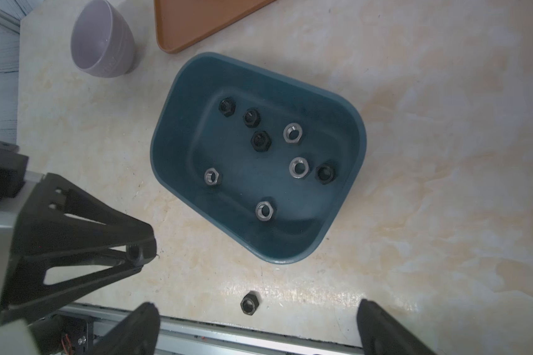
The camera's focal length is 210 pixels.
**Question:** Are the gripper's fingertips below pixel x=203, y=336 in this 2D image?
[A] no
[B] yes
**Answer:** [A]

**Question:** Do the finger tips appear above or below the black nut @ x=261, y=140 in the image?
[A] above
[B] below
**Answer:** [B]

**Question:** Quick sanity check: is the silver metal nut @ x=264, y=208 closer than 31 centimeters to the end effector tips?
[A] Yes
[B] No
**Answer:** [A]

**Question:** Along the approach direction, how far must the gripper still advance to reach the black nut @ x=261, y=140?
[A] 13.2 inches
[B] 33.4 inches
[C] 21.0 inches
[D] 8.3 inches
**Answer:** [D]

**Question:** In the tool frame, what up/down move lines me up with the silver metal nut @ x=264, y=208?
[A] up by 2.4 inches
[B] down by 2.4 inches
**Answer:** [B]

